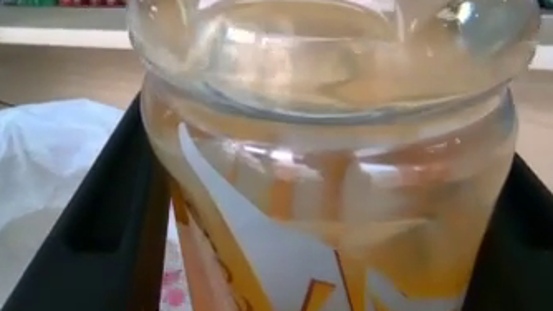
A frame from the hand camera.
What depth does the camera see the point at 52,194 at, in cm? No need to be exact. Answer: About 50 cm.
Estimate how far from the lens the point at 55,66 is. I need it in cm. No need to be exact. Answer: Roughly 72 cm from the viewpoint.
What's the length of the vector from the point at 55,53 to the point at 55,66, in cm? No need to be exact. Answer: ~2 cm
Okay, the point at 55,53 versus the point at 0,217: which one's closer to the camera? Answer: It looks like the point at 0,217 is nearer.
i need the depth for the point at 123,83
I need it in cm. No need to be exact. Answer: The point at 123,83 sits about 69 cm away.
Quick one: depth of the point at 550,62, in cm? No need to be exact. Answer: I'd estimate 42 cm.
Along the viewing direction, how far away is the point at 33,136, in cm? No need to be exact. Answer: 46 cm from the camera.
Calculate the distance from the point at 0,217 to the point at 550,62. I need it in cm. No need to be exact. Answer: Looks like 47 cm.
